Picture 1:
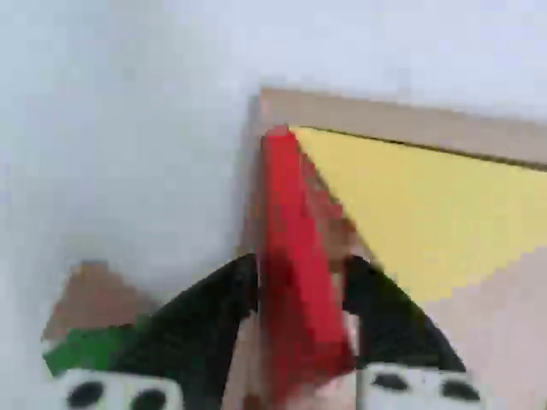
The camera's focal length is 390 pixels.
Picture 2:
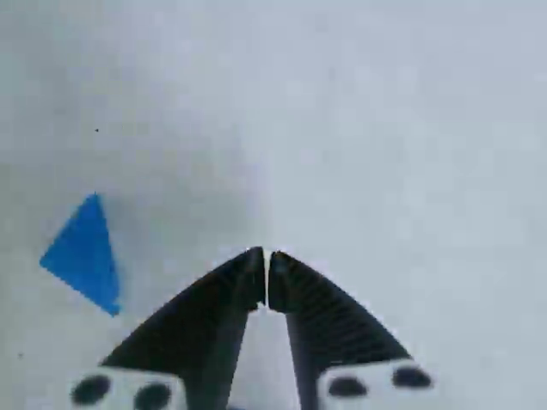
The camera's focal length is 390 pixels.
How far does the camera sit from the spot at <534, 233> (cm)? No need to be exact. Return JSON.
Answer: {"answer_cm": 13}
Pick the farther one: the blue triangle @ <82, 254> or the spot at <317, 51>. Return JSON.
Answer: {"answer": "blue triangle @ <82, 254>"}
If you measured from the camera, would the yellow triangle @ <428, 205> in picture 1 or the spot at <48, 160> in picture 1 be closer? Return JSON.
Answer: {"answer": "yellow triangle @ <428, 205> in picture 1"}
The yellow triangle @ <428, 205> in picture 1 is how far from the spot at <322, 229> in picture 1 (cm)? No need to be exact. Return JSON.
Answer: {"answer_cm": 3}
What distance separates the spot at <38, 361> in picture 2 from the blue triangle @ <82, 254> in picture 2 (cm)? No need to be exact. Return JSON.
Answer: {"answer_cm": 7}
